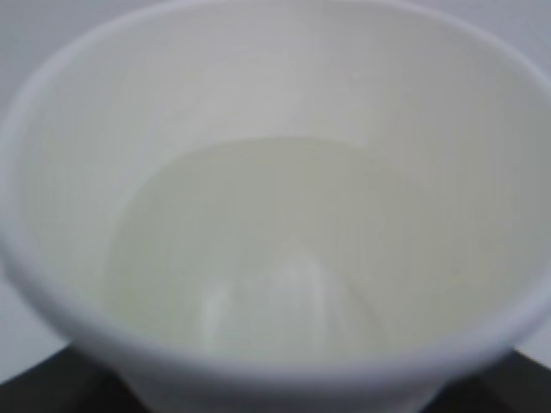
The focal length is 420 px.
<question>What's the range from the camera to the spot at pixel (58, 391)? Roughly is fine.</question>
<answer>6 cm.</answer>
<question>Judging from the image, how far is the spot at pixel (39, 27) from the spot at pixel (58, 391)?
1: 27 cm 2: 44 cm 3: 71 cm 4: 17 cm</question>
<answer>1: 27 cm</answer>
<question>What's the distance to the spot at pixel (39, 27) from the camera position?
1: 99 cm 2: 52 cm 3: 27 cm 4: 14 cm</question>
<answer>3: 27 cm</answer>
